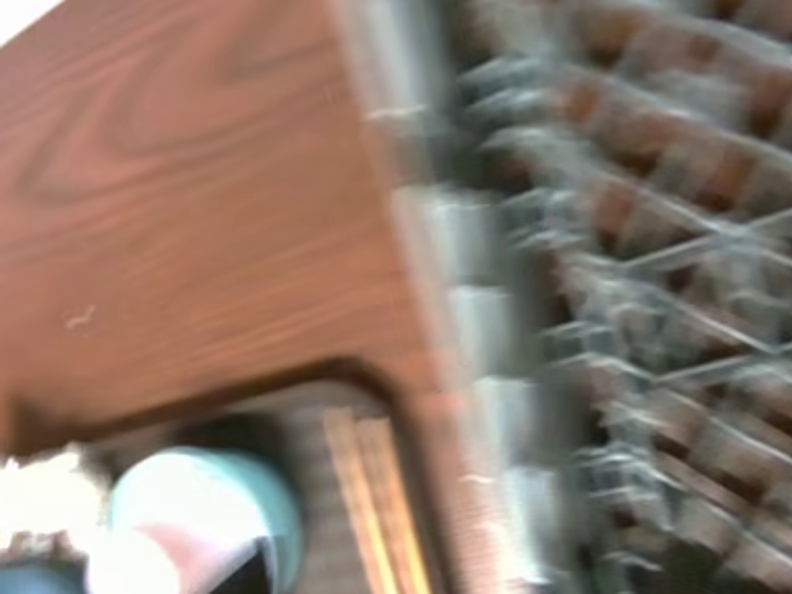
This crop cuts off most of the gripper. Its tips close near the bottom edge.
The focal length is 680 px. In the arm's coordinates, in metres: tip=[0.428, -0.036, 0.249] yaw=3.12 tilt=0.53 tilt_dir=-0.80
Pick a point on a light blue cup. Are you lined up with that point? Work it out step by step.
Light blue cup: pixel (213, 492)
Where the gripper would land: (650, 386)
Gap right in the image ≈ -0.239 m
Gap up in the image ≈ -0.071 m
Image right, in the arm's axes = (cos(yaw), sin(yaw)) = (cos(3.12), sin(3.12)) = (-1.000, 0.022)
Image up, in the arm's axes = (-sin(yaw), cos(yaw)) = (-0.022, -1.000)
Move = gap right × image right + gap up × image up = -0.239 × (-1.000, 0.022) + (-0.071) × (-0.022, -1.000) = (0.241, 0.066) m
New position = tip + move = (0.428, -0.036) + (0.241, 0.066) = (0.669, 0.030) m
Length of the move = √(0.241² + 0.066²) = 0.250 m
Lined up (within 0.02 m)? 0.250 ≥ 0.02, so no
